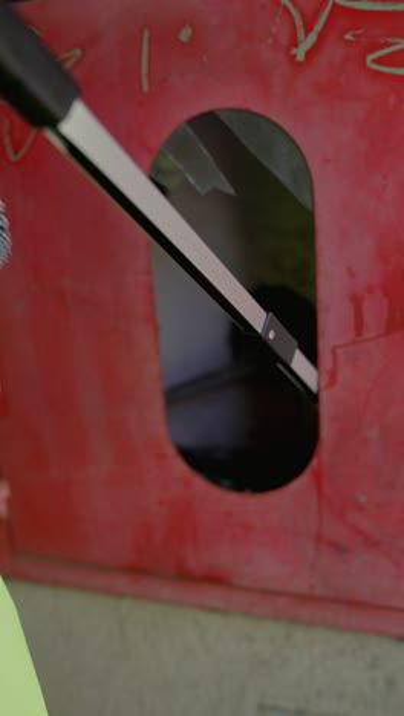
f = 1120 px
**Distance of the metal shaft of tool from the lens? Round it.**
80 centimetres

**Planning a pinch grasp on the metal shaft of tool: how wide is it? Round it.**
2 centimetres

